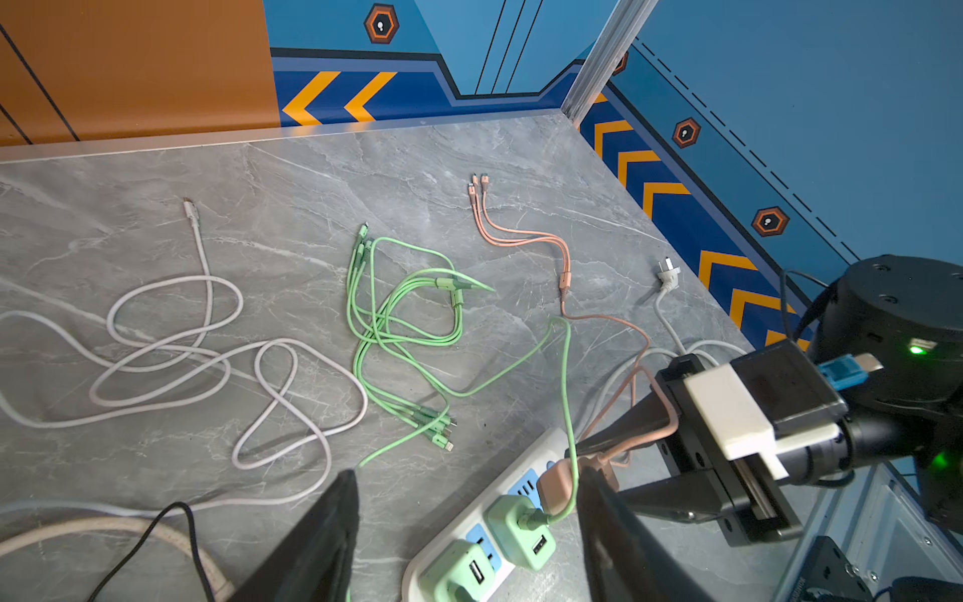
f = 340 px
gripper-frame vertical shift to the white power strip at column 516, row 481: down: 19 centimeters
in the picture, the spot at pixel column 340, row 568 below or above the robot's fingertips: below
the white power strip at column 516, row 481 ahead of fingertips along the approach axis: 14 centimeters
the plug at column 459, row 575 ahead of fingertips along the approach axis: 6 centimeters
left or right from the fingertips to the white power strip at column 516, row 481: right
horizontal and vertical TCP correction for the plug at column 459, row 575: left: 0 centimeters, then down: 16 centimeters
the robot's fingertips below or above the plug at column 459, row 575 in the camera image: above
